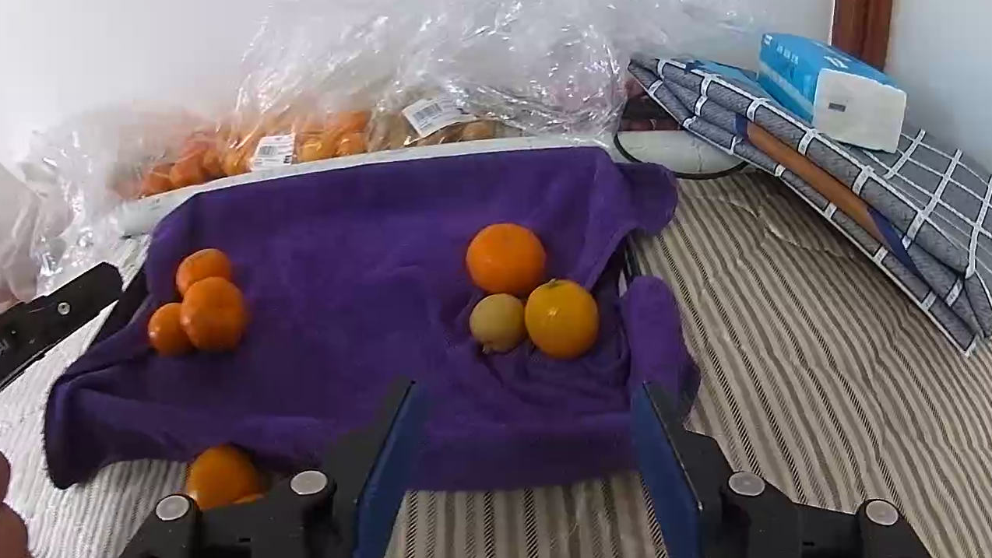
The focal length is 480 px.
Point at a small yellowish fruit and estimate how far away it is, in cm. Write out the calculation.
Position in the image: (497, 323)
Opposite edges: (494, 294), (499, 352)
Size in pixels = sqrt((499 - 494)^2 + (352 - 294)^2) = 58 px
Actual size: about 2.6 cm
Depth = focal length * actual size / size in pixels = 480 * 2.6 / 58 = 21.5 cm
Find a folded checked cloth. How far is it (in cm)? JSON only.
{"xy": [869, 206], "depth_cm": 22.5}
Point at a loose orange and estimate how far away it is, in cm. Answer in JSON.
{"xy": [223, 475], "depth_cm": 15.6}
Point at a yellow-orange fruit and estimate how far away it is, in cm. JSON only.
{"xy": [561, 319], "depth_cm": 20.1}
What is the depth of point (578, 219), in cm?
28.2
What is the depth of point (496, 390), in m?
0.203
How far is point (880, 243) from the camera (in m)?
0.227
